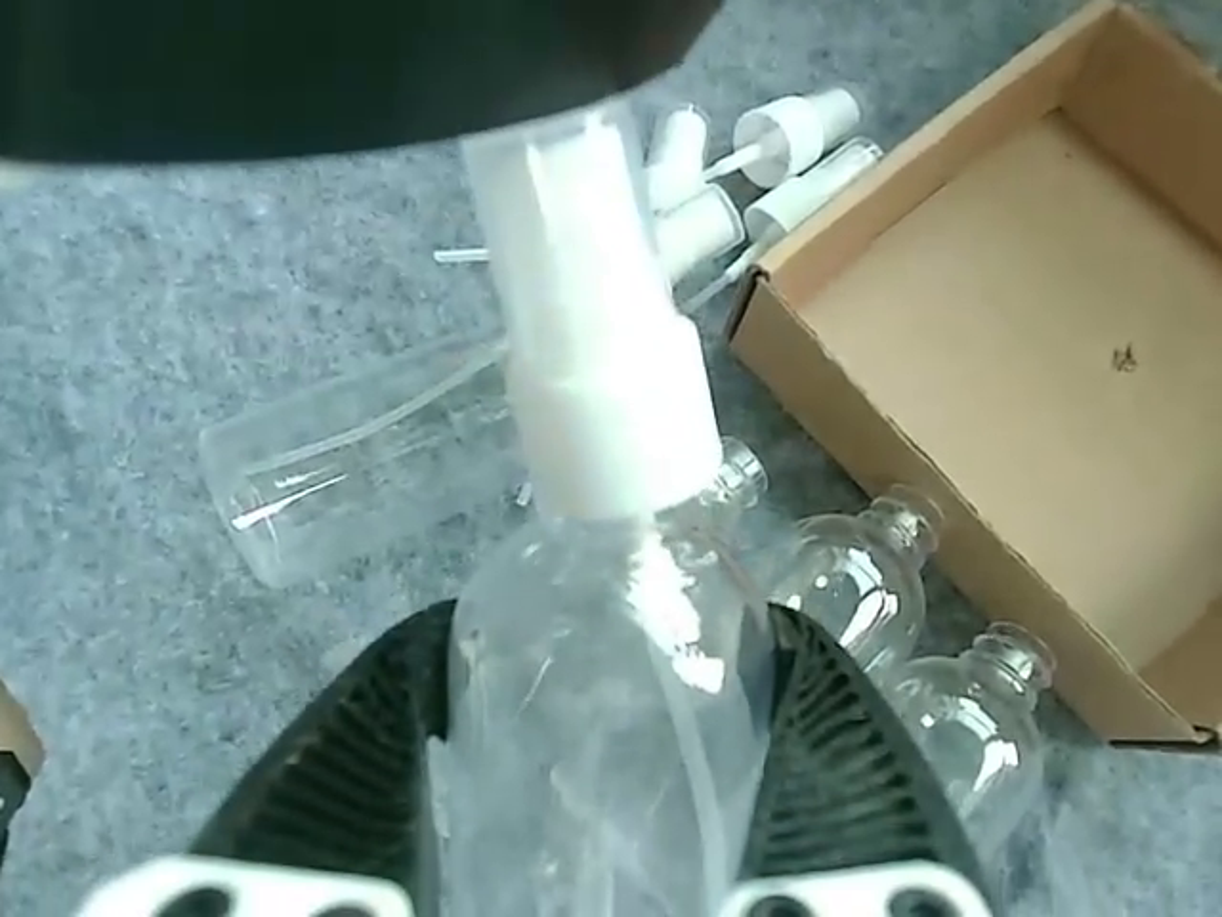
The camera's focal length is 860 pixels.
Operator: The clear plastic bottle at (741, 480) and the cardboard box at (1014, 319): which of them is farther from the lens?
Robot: cardboard box
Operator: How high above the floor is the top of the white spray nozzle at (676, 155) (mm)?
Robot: 20
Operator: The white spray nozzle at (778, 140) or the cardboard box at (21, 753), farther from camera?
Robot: white spray nozzle
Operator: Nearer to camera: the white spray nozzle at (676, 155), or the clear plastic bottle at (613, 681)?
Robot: clear plastic bottle
